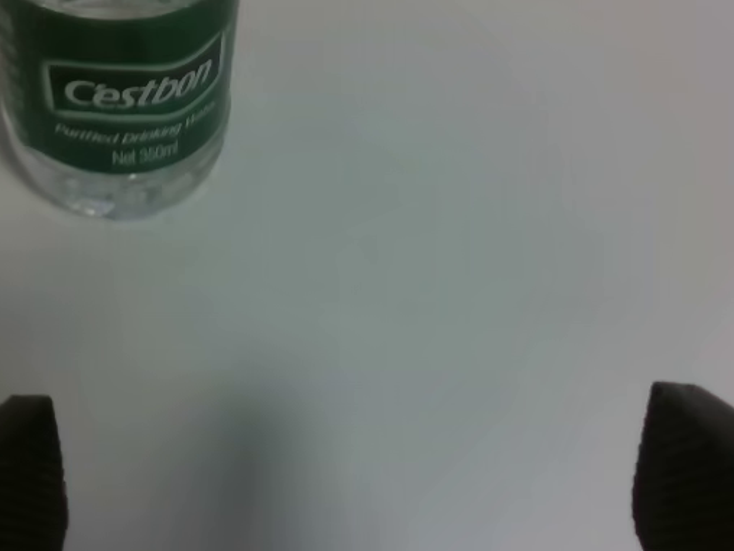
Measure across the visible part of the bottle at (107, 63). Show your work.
True size ~ 5.3 cm
Edge pixels: (0, 63), (230, 63)
Apparent size = 230 - 0 = 230 px
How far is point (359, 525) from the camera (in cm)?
20.9
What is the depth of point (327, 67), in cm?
29.3
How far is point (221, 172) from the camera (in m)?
0.26
